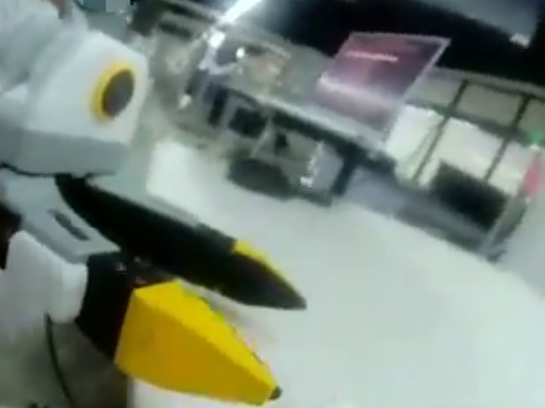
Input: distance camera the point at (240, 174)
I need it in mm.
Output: 517 millimetres.
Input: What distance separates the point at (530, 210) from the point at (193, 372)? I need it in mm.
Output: 3286 millimetres.
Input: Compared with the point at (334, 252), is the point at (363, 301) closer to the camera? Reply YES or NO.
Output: YES.
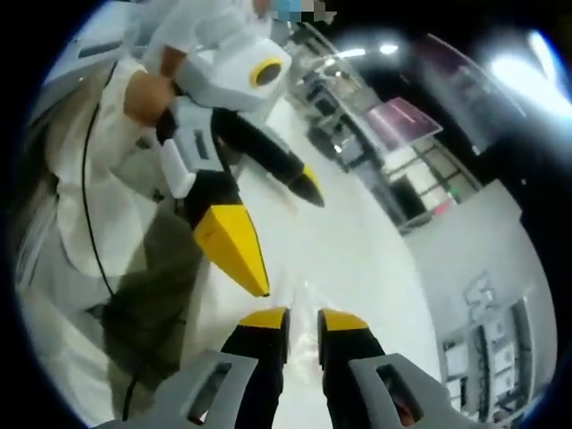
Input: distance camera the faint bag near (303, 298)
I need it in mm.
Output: 168 millimetres.
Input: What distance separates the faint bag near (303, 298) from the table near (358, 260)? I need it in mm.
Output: 174 millimetres.
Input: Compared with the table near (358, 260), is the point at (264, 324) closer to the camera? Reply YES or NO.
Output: YES.
